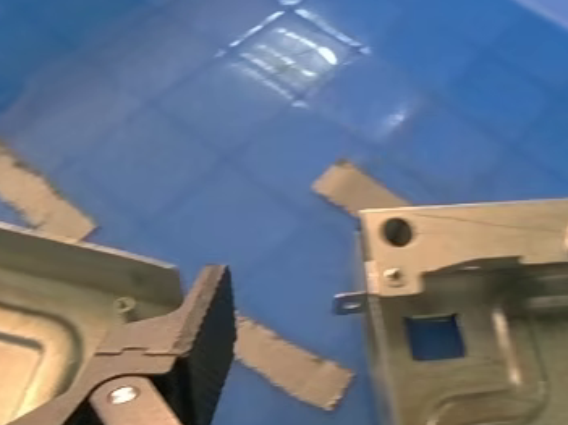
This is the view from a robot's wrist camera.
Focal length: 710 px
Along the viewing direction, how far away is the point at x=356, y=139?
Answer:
Somewhere near 10.0 inches.
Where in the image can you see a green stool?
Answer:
The camera can't see the green stool from here.
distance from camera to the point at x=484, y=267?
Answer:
Somewhere near 7.5 inches.
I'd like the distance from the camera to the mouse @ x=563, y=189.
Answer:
This image doesn't seem to have a mouse in it.
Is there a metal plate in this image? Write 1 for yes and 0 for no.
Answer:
1
